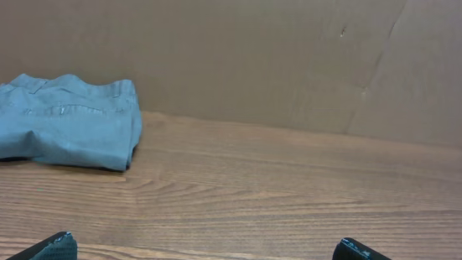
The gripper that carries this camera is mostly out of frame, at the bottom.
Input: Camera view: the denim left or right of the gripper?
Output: Left!
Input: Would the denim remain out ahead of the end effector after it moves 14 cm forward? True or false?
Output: True.
